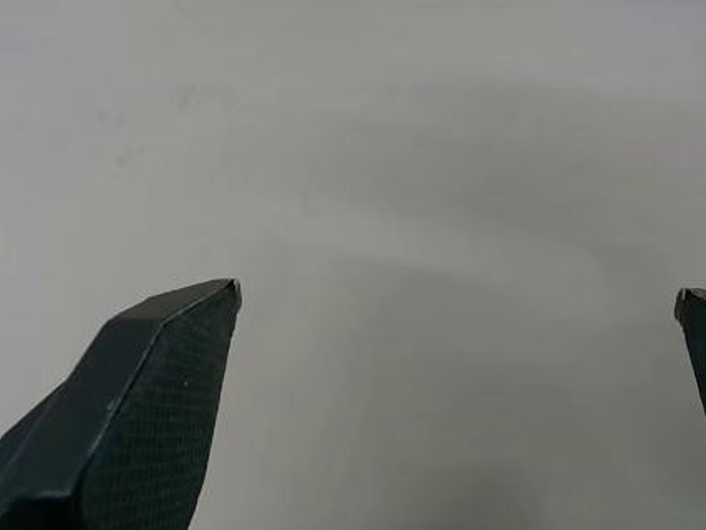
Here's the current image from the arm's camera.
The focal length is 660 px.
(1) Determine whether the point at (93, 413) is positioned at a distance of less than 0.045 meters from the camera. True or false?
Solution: False
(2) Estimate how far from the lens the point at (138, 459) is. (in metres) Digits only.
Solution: 0.067
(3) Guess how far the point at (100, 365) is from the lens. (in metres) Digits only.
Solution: 0.069
